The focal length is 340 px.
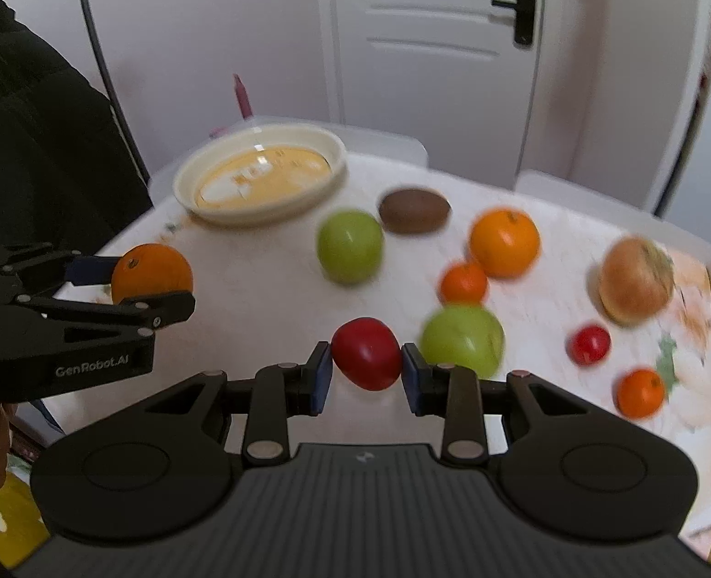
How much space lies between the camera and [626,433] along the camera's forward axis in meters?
0.050

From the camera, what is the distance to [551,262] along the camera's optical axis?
0.902 ft

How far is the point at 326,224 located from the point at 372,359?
0.145 meters

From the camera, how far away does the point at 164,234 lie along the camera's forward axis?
13.04 inches

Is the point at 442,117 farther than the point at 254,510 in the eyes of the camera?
Yes

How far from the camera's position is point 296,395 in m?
0.095

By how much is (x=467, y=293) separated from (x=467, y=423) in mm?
176

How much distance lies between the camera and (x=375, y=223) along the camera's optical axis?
0.253 m

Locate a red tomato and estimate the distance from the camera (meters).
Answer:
(367,353), 0.132 meters

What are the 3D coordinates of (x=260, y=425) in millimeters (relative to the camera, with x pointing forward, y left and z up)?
(68, 21, -30)

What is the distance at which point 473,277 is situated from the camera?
0.233m

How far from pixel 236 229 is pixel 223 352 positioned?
143mm

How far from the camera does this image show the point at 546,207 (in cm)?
32.0

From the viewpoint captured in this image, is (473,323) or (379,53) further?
(379,53)

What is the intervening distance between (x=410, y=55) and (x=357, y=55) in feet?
0.722

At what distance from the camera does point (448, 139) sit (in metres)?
1.197

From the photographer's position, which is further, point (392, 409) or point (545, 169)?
point (545, 169)

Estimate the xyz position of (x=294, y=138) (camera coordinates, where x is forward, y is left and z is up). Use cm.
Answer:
(42.1, 8.2, 20.0)
